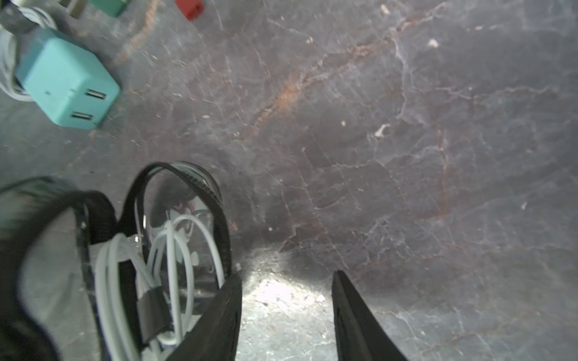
### How far in front of the end effector tip, along its axis, is the teal adapter at column 63, row 75, in metres? Reply in plain English.
Only counting the approach direction, the teal adapter at column 63, row 75 is forward of the fingertip plane by 0.073 m.

### Camera view: the teal adapter at column 63, row 75 left or right of the gripper? Reply in plain English.
Horizontally, the teal adapter at column 63, row 75 is offset from the gripper to the left.

### in gripper-cam coordinates, is the teal adapter at column 63, row 75 an up move or a down move? Reply in plain English.
As shown by the wrist cam, the gripper reaches the teal adapter at column 63, row 75 in aim by moving up.

